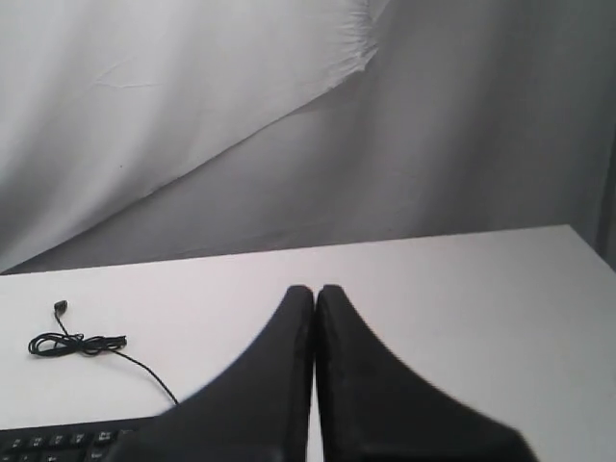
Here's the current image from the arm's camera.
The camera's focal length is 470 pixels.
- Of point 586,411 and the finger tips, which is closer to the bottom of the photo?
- point 586,411
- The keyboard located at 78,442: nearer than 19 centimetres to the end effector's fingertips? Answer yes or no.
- no
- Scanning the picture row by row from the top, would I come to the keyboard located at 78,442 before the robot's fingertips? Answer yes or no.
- no
